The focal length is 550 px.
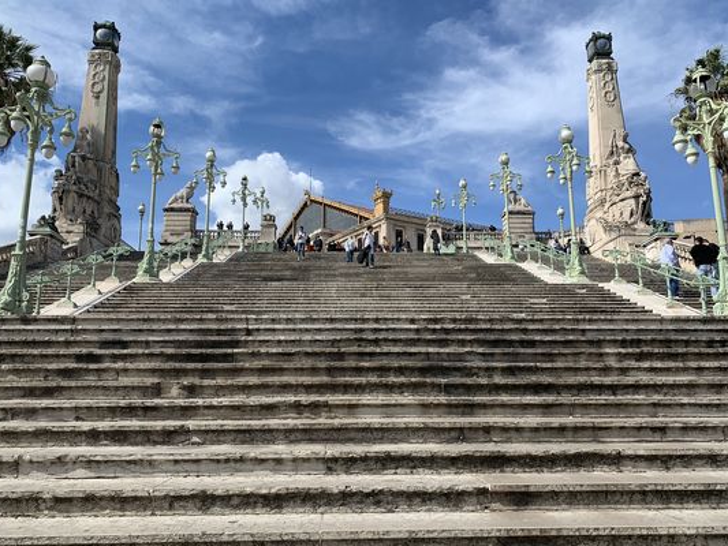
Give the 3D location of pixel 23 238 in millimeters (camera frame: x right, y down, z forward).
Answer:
(-6463, -662, 10569)

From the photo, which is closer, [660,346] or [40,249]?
[660,346]

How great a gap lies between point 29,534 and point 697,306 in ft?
47.3

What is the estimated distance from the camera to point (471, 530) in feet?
13.0

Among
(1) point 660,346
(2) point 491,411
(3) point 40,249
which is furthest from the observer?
(3) point 40,249

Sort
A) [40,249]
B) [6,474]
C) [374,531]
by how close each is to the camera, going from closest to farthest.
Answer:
[374,531] < [6,474] < [40,249]

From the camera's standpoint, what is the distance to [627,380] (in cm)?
696

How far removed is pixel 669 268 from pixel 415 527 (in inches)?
443

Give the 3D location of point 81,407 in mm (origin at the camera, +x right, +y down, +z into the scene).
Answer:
(-3183, 1516, 6249)

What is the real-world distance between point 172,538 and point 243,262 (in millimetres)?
18101

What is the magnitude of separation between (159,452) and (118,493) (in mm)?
865

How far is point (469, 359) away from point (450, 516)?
3598mm

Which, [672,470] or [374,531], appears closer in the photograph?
[374,531]

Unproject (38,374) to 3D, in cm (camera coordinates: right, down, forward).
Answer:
(-426, 134, 729)

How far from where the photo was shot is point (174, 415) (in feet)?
20.5

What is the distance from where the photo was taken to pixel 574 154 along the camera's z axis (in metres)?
18.1

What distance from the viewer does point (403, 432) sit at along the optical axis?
5.80m

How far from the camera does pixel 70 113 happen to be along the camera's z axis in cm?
1244

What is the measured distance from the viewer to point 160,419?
6240 mm

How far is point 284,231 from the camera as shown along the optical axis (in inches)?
2816

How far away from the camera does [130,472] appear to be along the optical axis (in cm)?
512

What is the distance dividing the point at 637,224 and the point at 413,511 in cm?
2919

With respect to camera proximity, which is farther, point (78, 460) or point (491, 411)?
point (491, 411)
